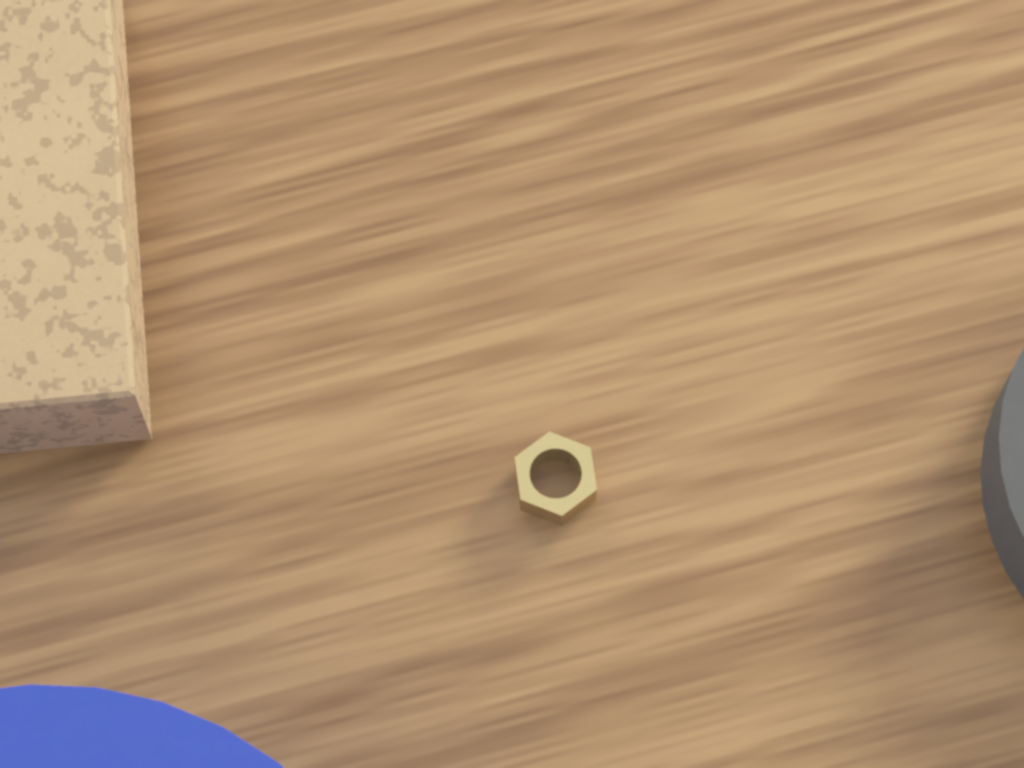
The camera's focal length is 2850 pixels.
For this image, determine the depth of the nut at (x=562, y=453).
478 millimetres
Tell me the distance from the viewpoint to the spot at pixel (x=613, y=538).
478 millimetres
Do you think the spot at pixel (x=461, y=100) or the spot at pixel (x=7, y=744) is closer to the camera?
The spot at pixel (x=7, y=744)
